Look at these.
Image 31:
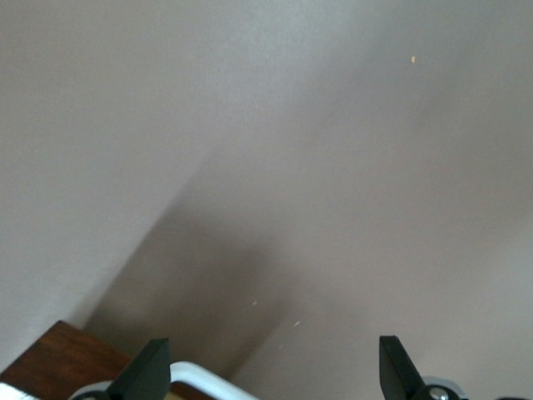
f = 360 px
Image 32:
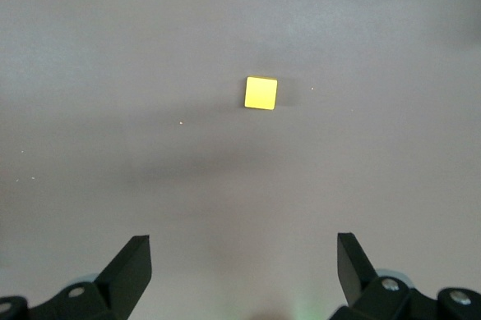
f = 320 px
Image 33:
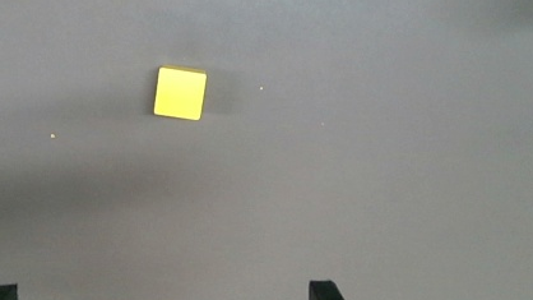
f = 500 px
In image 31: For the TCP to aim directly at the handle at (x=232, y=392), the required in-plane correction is 3.6 cm to the left and 8.0 cm down.
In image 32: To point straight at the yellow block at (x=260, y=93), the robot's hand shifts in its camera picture up.
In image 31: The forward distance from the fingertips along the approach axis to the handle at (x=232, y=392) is 8.4 cm.
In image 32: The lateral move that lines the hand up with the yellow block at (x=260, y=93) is 0.6 cm to the right.
